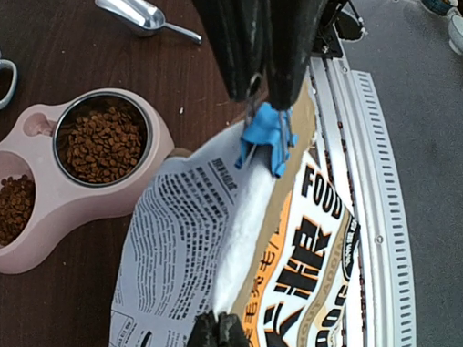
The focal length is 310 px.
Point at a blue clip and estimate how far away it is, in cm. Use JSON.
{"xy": [270, 126], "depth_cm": 10.2}
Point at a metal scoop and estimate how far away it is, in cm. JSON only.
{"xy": [138, 14], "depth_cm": 41.9}
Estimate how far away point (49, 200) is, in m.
0.297
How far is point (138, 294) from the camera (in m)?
0.188
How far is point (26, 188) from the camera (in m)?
0.340
